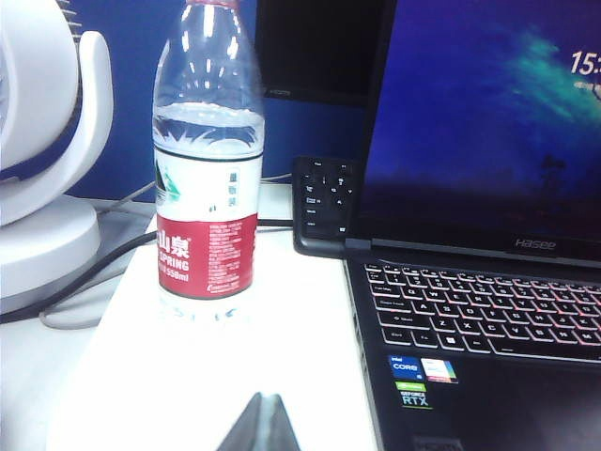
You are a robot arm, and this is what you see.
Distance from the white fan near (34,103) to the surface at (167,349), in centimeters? about 22.1 cm
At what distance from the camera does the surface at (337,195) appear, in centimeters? about 45.0 cm
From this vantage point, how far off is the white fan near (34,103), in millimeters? about 323 mm
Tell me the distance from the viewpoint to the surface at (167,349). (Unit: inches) about 9.6 in
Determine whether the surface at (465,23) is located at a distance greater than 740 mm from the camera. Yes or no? no
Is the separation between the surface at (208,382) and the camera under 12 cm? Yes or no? no
